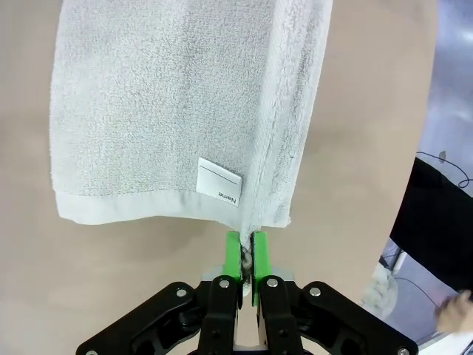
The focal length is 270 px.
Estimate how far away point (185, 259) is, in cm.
20.2
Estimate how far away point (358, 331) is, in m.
0.076
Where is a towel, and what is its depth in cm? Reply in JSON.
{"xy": [166, 85], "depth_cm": 14.3}
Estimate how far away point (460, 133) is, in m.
1.317
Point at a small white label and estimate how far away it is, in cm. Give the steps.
Position in the image: (217, 183)
Edge pixels: (197, 174), (240, 190)
Size in the image = √((240 − 197)² + (190 − 174)²) = 46 px
True size ≈ 2.9 cm
Distance from the camera = focal length × true size / size in the image = 270 × 2.9 / 46 = 17.0 cm
